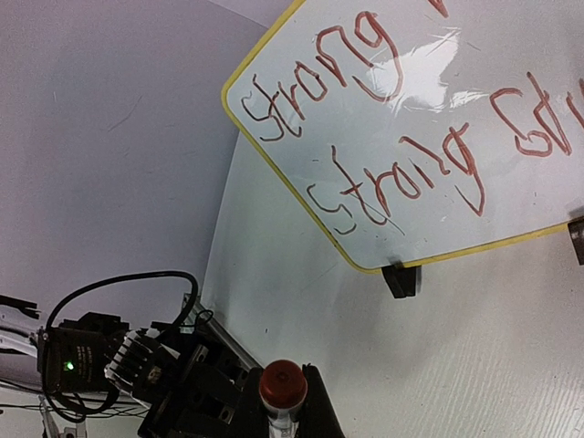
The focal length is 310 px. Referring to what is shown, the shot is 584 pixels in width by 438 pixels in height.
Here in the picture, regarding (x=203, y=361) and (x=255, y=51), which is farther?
(x=203, y=361)

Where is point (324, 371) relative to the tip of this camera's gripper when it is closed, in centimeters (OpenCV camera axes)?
(4.3, 12.4, 24.0)

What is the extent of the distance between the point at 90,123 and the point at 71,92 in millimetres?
91

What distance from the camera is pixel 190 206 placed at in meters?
0.736

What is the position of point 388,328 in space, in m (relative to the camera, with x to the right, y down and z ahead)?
(0.098, 0.103, 0.278)

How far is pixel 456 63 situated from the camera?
0.131m

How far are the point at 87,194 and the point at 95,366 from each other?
522mm

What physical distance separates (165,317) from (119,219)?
264 millimetres

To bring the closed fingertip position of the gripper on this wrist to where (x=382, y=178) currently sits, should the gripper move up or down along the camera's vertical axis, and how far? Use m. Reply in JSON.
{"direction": "up", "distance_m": 0.080}

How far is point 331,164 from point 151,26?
709mm

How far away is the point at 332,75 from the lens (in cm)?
17.5

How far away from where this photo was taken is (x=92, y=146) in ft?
1.966

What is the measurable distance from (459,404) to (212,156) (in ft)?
2.354

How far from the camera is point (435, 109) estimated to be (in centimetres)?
15.6

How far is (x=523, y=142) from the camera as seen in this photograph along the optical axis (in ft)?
0.447

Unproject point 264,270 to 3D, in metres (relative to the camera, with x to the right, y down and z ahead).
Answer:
(-0.034, 0.080, 0.499)

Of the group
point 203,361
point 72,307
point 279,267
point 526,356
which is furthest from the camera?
point 72,307

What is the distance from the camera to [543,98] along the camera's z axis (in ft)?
0.374

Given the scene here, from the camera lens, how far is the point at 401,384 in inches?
9.72

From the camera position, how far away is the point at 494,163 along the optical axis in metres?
0.155

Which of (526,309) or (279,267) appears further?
(279,267)

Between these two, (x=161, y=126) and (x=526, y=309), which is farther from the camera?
(x=161, y=126)

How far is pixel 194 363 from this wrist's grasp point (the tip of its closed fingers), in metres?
0.150

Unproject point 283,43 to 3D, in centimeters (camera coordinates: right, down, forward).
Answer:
(-0.1, -10.9, 17.3)

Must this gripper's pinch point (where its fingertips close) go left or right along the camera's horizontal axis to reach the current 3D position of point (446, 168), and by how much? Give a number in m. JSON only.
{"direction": "right", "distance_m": 0.098}

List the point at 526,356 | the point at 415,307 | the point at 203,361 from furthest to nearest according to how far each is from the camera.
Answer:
the point at 415,307, the point at 203,361, the point at 526,356

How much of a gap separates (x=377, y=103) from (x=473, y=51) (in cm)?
6.6
